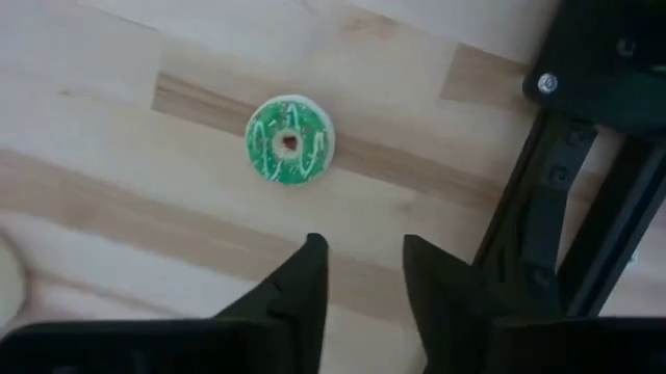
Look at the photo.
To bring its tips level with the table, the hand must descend 9.2 centimeters.
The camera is 19.4 centimeters above the table.
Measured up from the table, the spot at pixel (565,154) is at 2.0 centimeters.
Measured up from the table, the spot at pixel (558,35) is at 1.5 centimeters.
